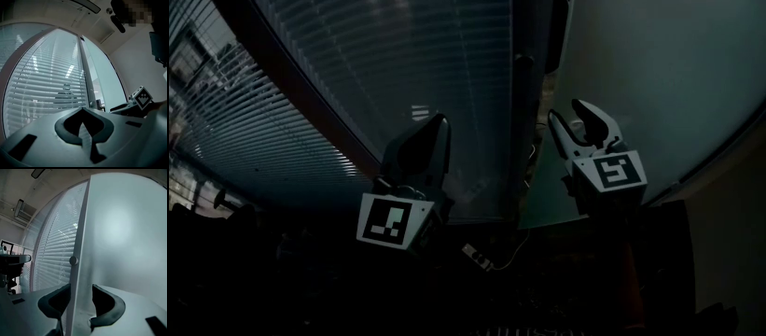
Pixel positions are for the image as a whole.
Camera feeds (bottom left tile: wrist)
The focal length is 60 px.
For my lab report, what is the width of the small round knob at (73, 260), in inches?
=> 1.3 inches
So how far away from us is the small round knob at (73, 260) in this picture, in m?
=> Roughly 0.188 metres from the viewpoint.
